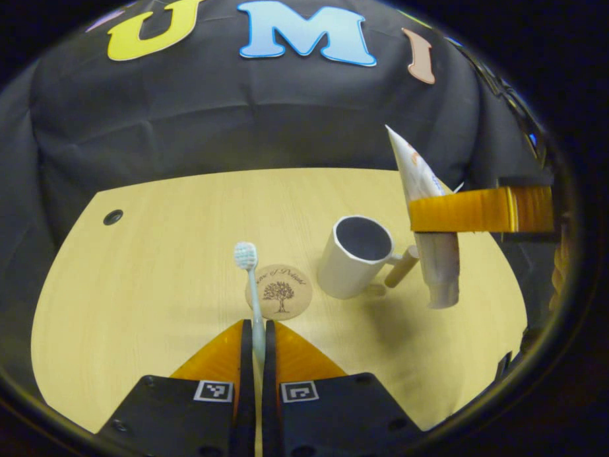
the point at (129, 118)-the pale blue toothbrush closer to camera: pale blue toothbrush
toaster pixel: not in frame
round cork coaster pixel: (280, 292)
pixel of the wooden table: (152, 272)
the point at (163, 238) camera range (cm): 30.6
